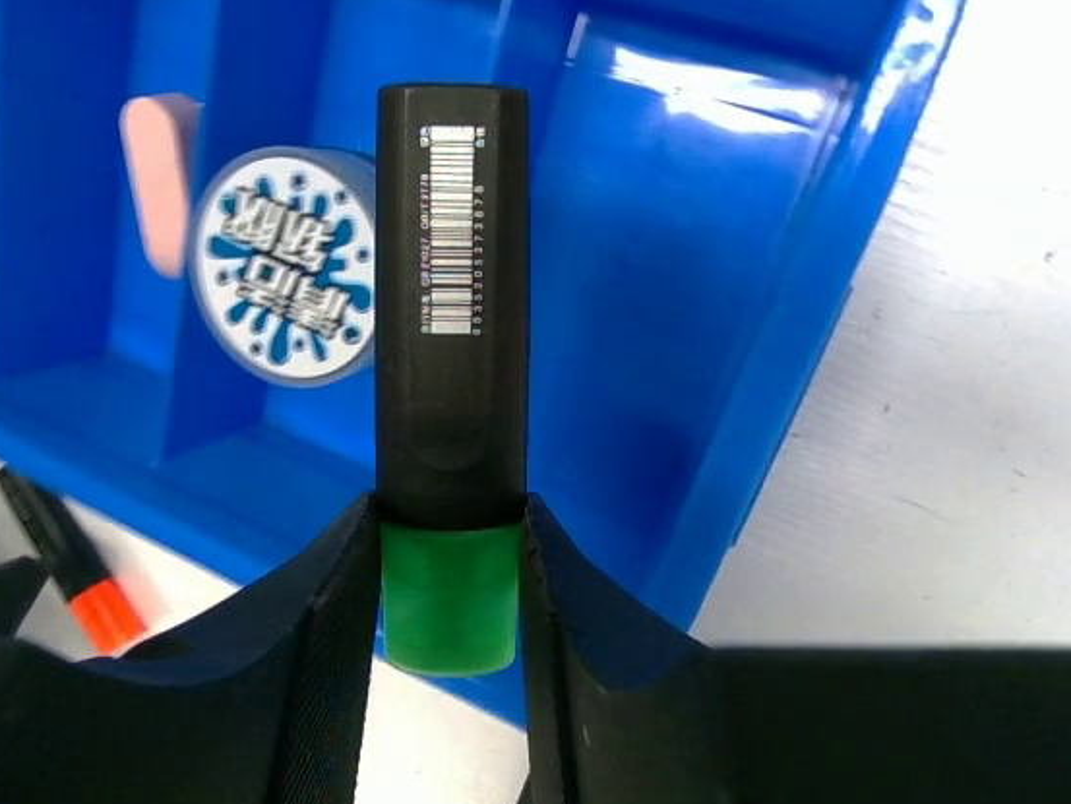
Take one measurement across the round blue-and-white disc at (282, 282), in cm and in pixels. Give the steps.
Actual size: about 6.2 cm
Endpoints: (282, 150), (282, 384)
Apparent size = 384 - 150 = 234 px
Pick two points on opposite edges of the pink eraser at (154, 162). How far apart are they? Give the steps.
Actual size: about 5.6 cm
Endpoints: (147, 260), (160, 96)
Apparent size = sqrt((160 - 147)^2 + (260 - 96)^2) = 165 px
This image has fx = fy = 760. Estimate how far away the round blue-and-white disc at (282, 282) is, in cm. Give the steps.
Depth = focal length * actual size / apparent size = 760 * 6.2 / 234 = 20.1 cm
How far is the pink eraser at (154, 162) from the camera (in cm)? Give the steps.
Depth = focal length * actual size / apparent size = 760 * 5.6 / 165 = 25.8 cm
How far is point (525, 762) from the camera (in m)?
0.31
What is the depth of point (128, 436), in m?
0.27
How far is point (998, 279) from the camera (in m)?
0.21
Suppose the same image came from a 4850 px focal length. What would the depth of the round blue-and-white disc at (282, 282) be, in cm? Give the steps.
Depth = focal length * actual size / apparent size = 4850 * 6.2 / 234 = 128.5 cm
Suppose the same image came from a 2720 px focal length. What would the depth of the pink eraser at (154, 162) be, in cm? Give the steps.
Depth = focal length * actual size / apparent size = 2720 * 5.6 / 165 = 92.3 cm
